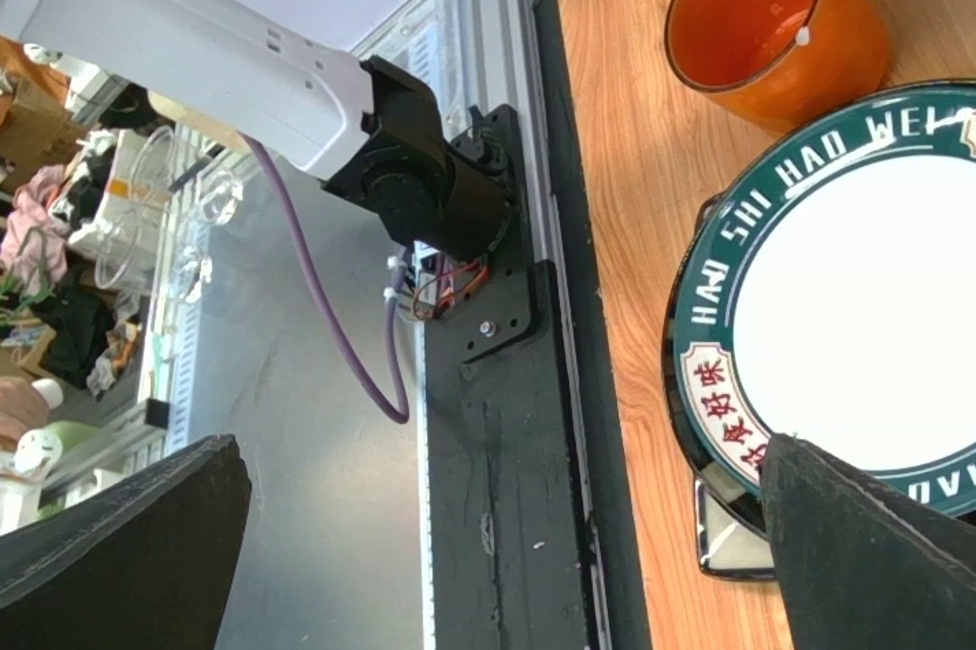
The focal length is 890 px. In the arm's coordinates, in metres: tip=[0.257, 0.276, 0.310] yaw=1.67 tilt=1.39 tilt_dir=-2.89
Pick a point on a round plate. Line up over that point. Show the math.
Round plate: pixel (913, 281)
Going straight down, the gripper lands at: (974, 642)
Gap right in the picture ≈ 0.014 m (measured in the arm's xy plane; from this camera angle, the point appears left of the landing spot)
Gap up in the picture ≈ 0.151 m
Picture right, in the arm's axes = (cos(yaw), sin(yaw)) = (cos(1.67), sin(1.67)) = (-0.099, 0.995)
Picture up, in the arm's axes = (-sin(yaw), cos(yaw)) = (-0.995, -0.099)
Move = gap right × picture right + gap up × picture up = 0.014 × (-0.099, 0.995) + 0.151 × (-0.995, -0.099) = (-0.152, -0.001) m
Goal = tip + move = (0.257, 0.276) + (-0.152, -0.001) = (0.105, 0.275) m
Length of the move = √((-0.152)² + (-0.001)²) = 0.152 m
Lined up before moving (within 0.02 m)? 0.152 ≥ 0.02, so no
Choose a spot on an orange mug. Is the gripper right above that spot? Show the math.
Orange mug: pixel (785, 59)
Going straight down, the gripper lands at: (974, 642)
Gap right in the picture ≈ -0.007 m
Gap up in the picture ≈ 0.256 m
Picture right, in the arm's axes = (cos(yaw), sin(yaw)) = (cos(1.67), sin(1.67)) = (-0.099, 0.995)
Picture up, in the arm's axes = (-sin(yaw), cos(yaw)) = (-0.995, -0.099)
Move = gap right × picture right + gap up × picture up = -0.007 × (-0.099, 0.995) + 0.256 × (-0.995, -0.099) = (-0.254, -0.032) m
Goal = tip + move = (0.257, 0.276) + (-0.254, -0.032) = (0.003, 0.244) m
Length of the move = √((-0.254)² + (-0.032)²) = 0.256 m
Lined up (within 0.02 m)? 0.256 ≥ 0.02, so no
